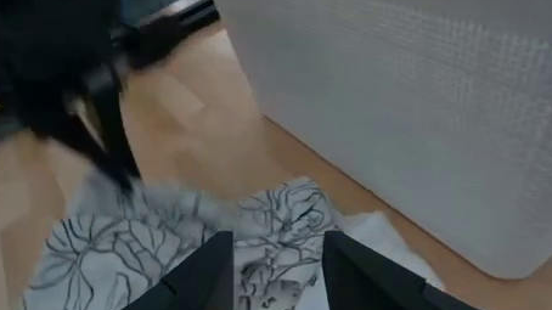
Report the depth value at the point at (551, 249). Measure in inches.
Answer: 10.1 in
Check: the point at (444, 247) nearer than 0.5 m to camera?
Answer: yes
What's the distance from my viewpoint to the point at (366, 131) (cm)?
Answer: 31.8 cm
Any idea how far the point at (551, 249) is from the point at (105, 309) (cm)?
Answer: 29.7 cm
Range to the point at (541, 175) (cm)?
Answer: 20.2 cm
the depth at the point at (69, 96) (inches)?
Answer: 9.9 in
